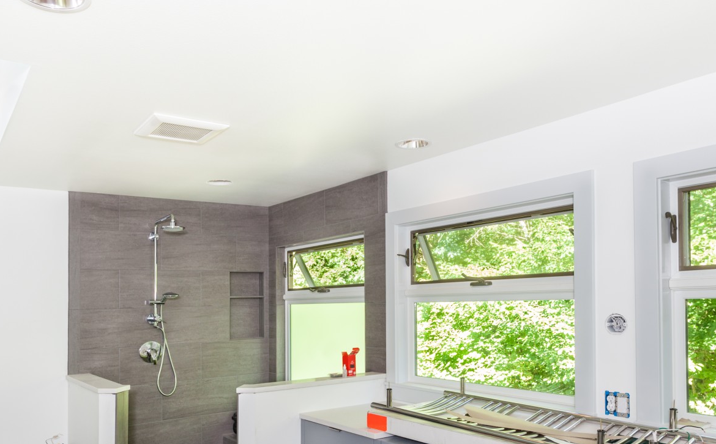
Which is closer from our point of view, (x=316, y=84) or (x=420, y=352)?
(x=316, y=84)

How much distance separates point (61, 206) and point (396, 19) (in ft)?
11.8

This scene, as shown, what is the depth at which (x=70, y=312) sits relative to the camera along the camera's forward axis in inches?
183

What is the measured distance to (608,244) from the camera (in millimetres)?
2426

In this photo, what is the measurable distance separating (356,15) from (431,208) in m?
1.73

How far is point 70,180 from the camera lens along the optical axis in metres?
4.30

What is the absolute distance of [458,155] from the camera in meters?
3.32

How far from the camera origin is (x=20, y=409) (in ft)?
14.5

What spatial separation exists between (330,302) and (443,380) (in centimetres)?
145

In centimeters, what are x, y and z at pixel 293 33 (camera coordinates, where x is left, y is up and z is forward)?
(18, 56, 198)

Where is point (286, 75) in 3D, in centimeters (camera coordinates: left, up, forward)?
(24, 52, 233)

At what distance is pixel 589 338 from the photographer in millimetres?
2466

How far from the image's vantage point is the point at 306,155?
353cm

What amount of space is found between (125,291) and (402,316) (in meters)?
2.19

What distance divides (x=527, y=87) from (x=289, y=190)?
2.51m

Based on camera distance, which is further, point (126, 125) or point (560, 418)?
point (126, 125)

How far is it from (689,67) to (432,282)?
6.10 ft

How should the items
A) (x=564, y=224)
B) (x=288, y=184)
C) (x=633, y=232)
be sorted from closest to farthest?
(x=633, y=232) < (x=564, y=224) < (x=288, y=184)

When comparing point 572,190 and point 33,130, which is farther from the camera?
point 33,130

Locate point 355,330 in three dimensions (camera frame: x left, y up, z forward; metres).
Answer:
(0.01, -0.79, 4.47)

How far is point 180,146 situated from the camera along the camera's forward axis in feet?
11.2

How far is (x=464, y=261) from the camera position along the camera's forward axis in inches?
133

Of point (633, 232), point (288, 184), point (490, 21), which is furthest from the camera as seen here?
point (288, 184)
